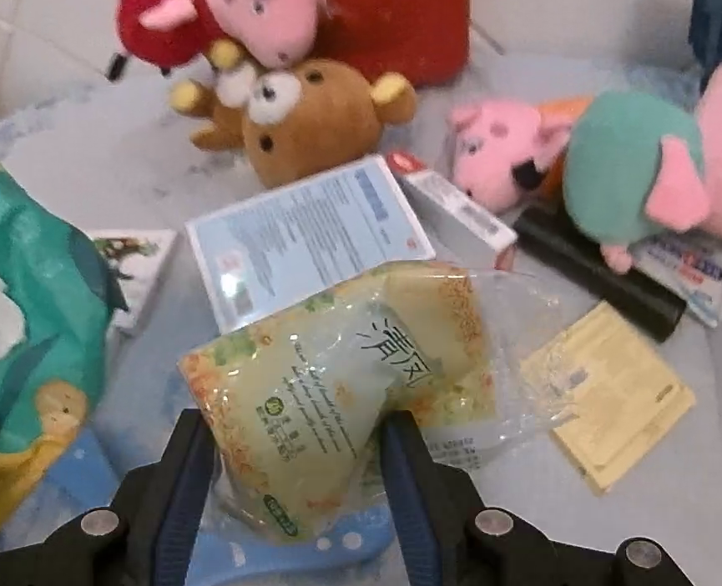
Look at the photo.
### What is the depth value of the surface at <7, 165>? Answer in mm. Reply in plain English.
Roughly 571mm.

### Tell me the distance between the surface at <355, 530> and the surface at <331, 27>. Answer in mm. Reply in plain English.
Around 428mm, point to point.

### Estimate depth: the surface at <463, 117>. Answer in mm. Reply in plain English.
About 409mm.

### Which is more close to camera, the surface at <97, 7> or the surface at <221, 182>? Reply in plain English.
The surface at <221, 182> is nearer.

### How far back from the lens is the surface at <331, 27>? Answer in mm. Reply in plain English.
About 449mm from the camera.

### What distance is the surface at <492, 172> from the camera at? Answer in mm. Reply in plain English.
Around 388mm.

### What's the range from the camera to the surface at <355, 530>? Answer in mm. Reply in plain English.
266mm, roughly.

